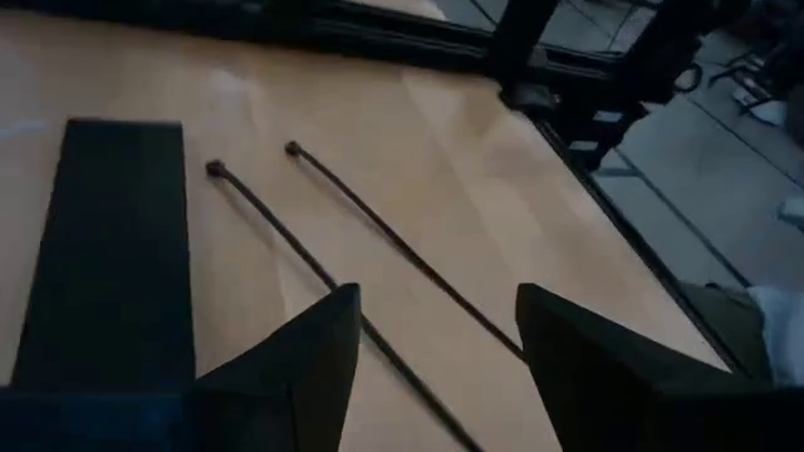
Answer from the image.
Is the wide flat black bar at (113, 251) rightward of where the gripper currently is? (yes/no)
no
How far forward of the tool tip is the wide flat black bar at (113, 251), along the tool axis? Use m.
roughly 0.057 m
